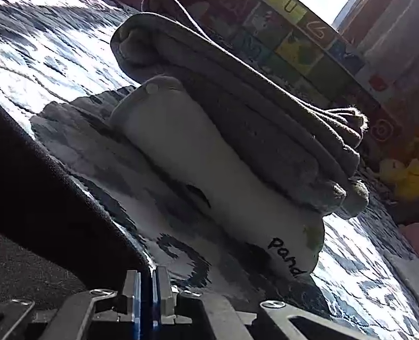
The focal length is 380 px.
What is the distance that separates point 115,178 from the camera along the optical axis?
242 mm

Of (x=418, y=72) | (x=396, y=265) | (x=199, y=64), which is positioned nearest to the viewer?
(x=199, y=64)

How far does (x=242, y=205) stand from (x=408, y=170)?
4.923ft

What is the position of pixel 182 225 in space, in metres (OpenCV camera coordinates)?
(-0.018, 0.036, 0.248)

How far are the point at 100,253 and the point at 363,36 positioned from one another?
1694 mm

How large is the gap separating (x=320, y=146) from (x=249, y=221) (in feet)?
0.267

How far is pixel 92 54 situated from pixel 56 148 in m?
0.223

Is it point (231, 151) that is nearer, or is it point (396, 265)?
point (231, 151)

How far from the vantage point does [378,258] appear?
58.9 centimetres

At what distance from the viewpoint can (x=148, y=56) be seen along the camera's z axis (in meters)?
0.312

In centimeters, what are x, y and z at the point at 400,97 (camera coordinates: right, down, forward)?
(86.9, -32.3, 152.3)

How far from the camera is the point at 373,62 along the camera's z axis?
59.04 inches

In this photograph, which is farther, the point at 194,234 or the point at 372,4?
the point at 372,4

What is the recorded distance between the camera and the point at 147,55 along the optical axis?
1.024 ft

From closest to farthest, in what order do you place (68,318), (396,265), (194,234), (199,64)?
1. (68,318)
2. (194,234)
3. (199,64)
4. (396,265)

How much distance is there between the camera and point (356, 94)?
157.1cm

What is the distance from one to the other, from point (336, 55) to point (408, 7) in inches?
16.61

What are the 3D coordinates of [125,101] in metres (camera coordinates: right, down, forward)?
(-0.061, -0.051, 0.271)

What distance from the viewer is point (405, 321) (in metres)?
0.425

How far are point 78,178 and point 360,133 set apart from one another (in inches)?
10.13

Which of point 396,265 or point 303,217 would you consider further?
point 396,265

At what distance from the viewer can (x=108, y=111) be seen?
1.045ft

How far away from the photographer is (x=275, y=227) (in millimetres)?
273
